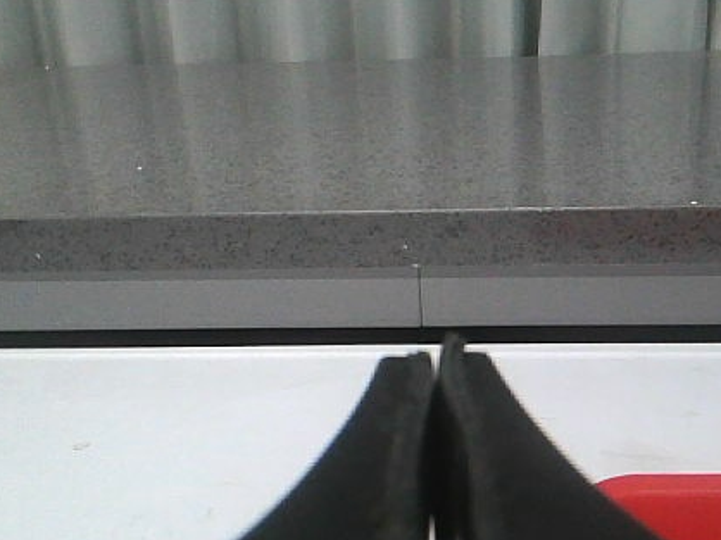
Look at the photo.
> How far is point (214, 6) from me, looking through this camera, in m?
That's 1.128 meters.
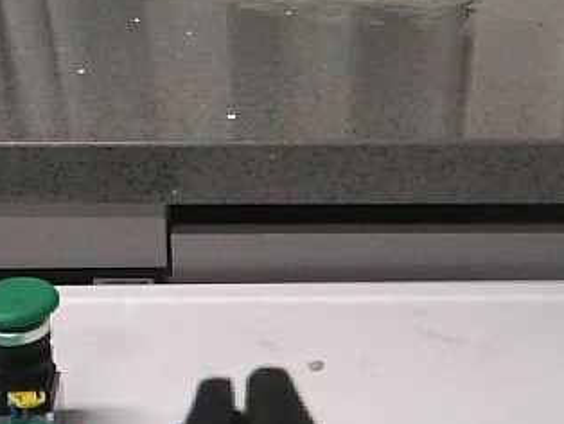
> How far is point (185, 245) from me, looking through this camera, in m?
That's 0.564 meters.
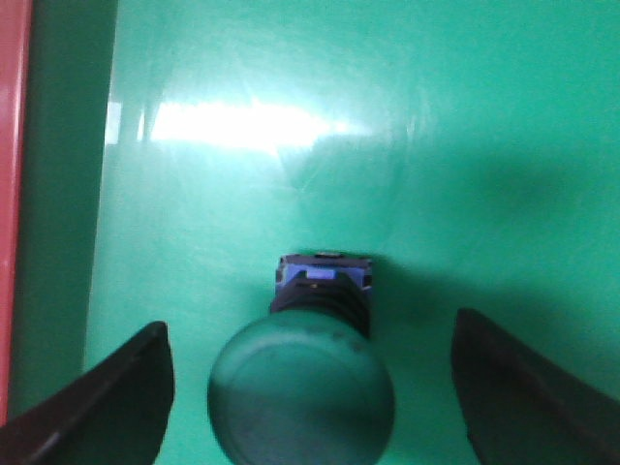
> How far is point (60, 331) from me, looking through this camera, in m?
That's 0.173 meters.
